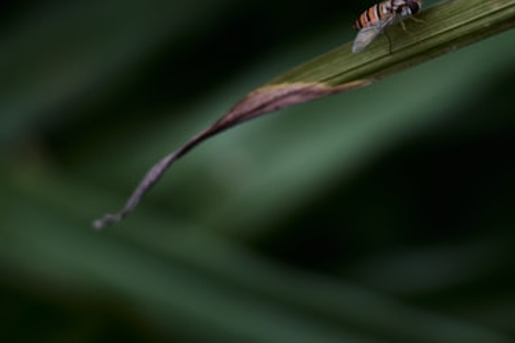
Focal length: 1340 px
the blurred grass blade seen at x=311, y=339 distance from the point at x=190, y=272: 2.5 centimetres
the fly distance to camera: 16.5 centimetres
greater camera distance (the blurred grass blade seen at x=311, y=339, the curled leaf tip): the blurred grass blade
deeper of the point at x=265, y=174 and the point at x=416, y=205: the point at x=416, y=205
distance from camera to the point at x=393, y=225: 28.7 centimetres
